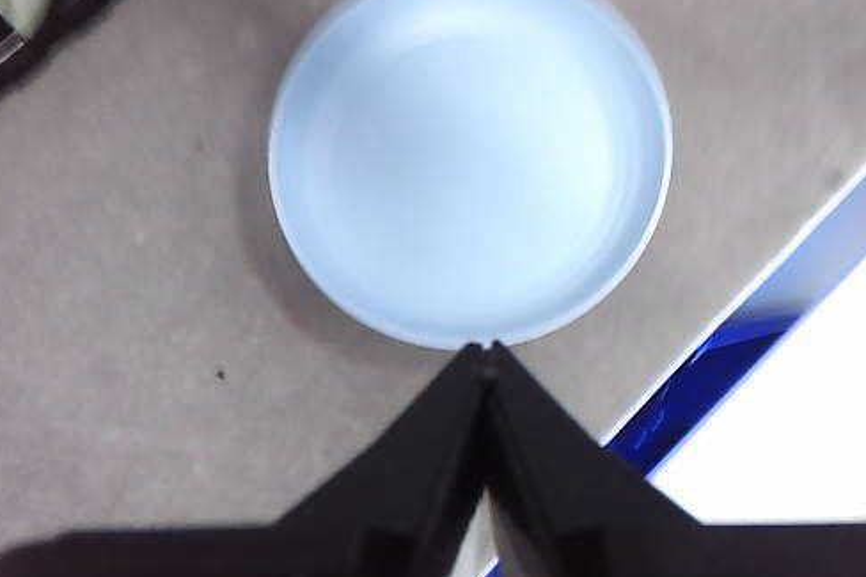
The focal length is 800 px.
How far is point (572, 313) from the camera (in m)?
0.381
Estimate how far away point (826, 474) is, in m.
0.402
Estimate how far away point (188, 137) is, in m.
0.436
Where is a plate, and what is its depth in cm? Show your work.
Pixel: (472, 123)
Edges: (267, 162), (670, 138)
Size in pixels = √((670 − 267)² + (162 − 138)²) = 404 px
Actual size ≈ 20.1 cm
Depth = focal length × actual size ÷ size in pixels = 800 × 20.1 ÷ 404 = 39.8 cm
